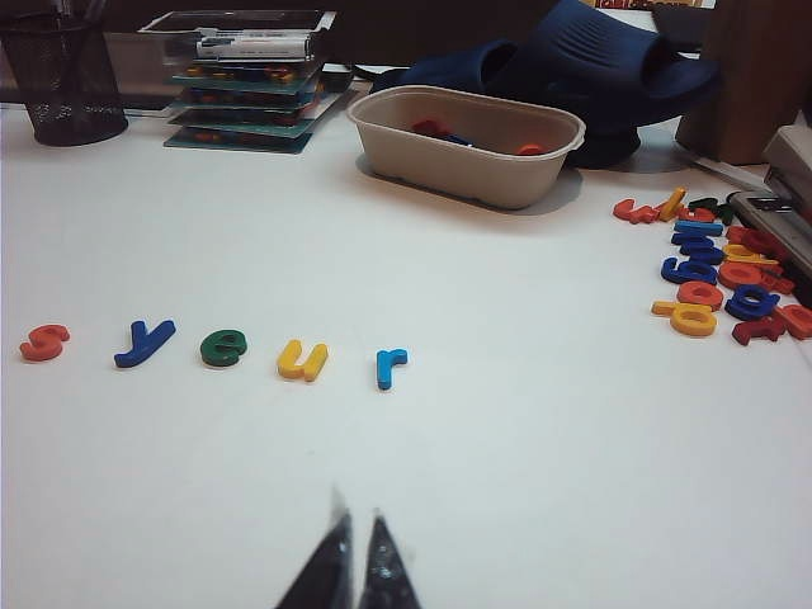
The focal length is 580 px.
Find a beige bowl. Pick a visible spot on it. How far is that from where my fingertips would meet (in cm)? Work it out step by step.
Where the fingertips would meet: at (359, 527), depth ≈ 9.6 cm
Beige bowl: at (462, 150), depth ≈ 41.7 cm
Forward = object depth − fingertip depth = 41.7 − 9.6 = 32.1 cm
Right of the fingertips ≈ 4.4 cm
Down from the fingertips ≈ -14.7 cm
Total distance = √(forward² + right² + down²) = √(32.1² + 4.4² + (-14.7)²) = 35.6 cm
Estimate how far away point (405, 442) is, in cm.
26.3
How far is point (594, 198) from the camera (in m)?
0.459
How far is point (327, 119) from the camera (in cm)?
59.9
